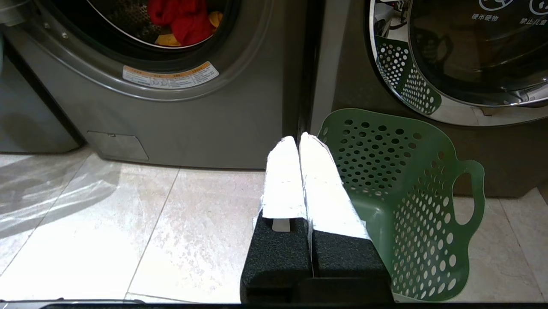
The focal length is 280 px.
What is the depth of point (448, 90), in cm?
55.5
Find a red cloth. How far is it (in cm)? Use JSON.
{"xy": [181, 14], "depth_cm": 73.4}
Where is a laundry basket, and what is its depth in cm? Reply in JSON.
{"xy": [400, 168], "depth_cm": 69.6}
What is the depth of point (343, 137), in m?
0.686
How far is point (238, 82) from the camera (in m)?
0.635
